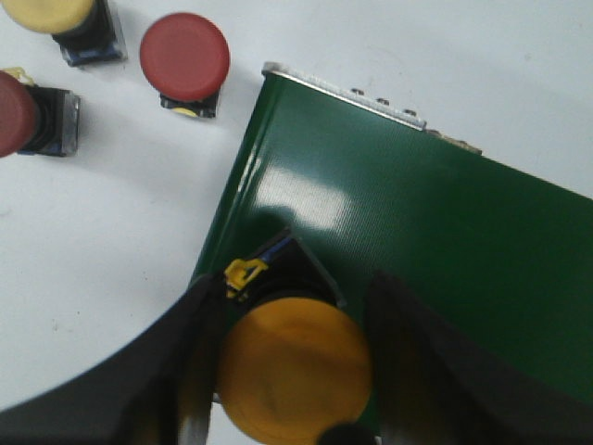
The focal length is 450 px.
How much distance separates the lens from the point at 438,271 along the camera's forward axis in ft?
0.737

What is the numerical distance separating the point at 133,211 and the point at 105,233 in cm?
2.1

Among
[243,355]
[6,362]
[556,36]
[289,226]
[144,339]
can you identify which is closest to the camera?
[144,339]

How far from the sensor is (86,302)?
270mm

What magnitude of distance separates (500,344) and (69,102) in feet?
0.846

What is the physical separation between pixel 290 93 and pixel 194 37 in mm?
48

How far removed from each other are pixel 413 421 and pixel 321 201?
0.131 metres

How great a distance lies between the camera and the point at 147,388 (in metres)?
0.068

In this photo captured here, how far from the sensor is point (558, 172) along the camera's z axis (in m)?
0.304

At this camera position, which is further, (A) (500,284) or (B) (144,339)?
(A) (500,284)

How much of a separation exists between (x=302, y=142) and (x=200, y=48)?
0.060 metres

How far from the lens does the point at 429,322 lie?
96 mm

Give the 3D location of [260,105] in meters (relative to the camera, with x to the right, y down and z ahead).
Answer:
(-0.017, -0.045, 0.213)

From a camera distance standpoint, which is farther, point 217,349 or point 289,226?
point 289,226

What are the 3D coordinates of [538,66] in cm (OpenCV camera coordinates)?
(15.7, -8.8, 29.8)

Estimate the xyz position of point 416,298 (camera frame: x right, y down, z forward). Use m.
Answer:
(0.029, 0.023, 0.110)

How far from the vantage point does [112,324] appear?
0.893ft

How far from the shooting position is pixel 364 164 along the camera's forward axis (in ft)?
0.708

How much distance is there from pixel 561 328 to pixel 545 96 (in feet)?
0.495

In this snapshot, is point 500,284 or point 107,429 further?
point 500,284

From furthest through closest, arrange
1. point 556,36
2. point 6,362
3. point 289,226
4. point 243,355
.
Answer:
point 556,36 → point 6,362 → point 289,226 → point 243,355

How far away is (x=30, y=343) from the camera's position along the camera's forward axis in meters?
0.267

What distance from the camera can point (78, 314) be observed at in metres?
0.270
